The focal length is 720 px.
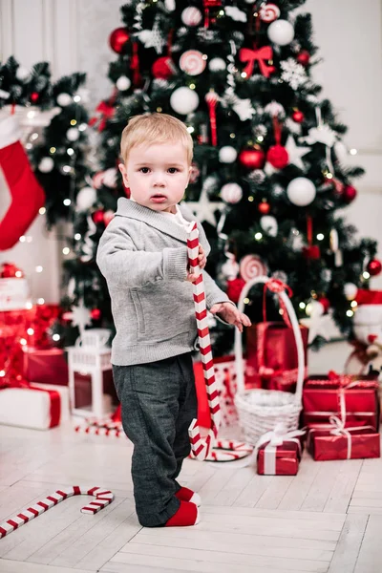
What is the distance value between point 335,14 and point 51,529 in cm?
357

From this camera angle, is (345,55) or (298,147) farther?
(345,55)

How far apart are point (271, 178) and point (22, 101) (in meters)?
1.25

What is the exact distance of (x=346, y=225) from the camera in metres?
3.25

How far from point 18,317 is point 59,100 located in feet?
3.48

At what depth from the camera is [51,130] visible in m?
3.47

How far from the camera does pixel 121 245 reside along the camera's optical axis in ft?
5.73

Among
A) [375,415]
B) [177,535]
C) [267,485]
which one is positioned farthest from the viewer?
[375,415]

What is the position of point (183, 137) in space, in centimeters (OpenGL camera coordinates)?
(-2, 38, -181)

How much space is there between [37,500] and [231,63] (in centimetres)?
193

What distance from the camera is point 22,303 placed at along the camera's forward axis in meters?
3.09

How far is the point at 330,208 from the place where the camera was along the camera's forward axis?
120 inches

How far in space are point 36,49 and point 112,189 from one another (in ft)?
3.54

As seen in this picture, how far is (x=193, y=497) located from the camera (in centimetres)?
196

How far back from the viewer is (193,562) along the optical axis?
1.62 m

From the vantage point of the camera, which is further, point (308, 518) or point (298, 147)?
point (298, 147)

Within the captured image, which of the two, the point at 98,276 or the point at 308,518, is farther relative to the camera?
the point at 98,276

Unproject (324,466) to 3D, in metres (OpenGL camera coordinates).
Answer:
(0.43, -0.58, -2.30)

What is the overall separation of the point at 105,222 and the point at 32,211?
44cm

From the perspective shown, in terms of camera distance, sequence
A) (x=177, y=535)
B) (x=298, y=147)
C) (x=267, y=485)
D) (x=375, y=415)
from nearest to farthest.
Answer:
(x=177, y=535) < (x=267, y=485) < (x=375, y=415) < (x=298, y=147)

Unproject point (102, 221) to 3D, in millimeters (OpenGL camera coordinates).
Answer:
(-379, 280, -3082)

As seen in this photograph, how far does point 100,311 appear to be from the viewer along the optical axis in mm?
3166

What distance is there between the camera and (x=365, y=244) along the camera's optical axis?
3.21 metres
